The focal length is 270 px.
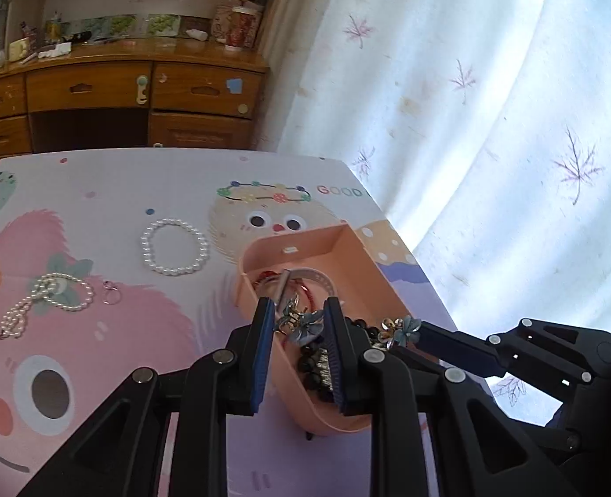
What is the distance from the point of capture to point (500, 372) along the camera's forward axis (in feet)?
0.334

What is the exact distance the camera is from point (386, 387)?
0.220 feet

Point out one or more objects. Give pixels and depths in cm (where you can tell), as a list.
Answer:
- pearl bracelet (174, 246)
- white curtain (483, 130)
- blue flower hair clip (303, 328): 13.3 cm
- small ring (111, 295)
- peach jewelry box (351, 253): 29.1 cm
- pearl necklace (48, 299)

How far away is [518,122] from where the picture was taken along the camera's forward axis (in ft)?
0.616

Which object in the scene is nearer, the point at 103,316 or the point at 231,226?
the point at 103,316

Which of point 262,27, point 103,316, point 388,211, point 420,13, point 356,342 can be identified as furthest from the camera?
point 262,27

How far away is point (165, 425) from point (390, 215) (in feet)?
1.370

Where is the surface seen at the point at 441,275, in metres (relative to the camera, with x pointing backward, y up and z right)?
(-0.334, -0.039, 0.184)

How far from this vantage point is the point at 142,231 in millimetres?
254

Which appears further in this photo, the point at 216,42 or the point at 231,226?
the point at 216,42

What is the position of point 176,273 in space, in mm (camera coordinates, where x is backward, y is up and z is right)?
(-235, -25, -122)

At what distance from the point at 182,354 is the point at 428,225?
0.337m

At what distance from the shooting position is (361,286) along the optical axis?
28.4 centimetres

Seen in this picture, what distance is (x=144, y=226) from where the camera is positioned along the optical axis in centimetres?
25.8

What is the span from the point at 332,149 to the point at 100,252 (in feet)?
1.530

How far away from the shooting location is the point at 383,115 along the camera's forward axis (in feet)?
1.279

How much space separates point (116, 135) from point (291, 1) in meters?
0.710

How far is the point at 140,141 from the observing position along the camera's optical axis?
28.42 inches
